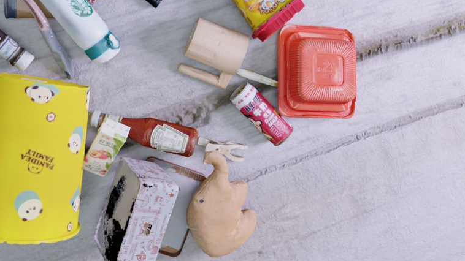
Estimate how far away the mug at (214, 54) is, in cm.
108.4
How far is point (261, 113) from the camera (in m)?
1.086
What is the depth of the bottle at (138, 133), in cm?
108.3
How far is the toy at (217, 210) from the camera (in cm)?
106.7
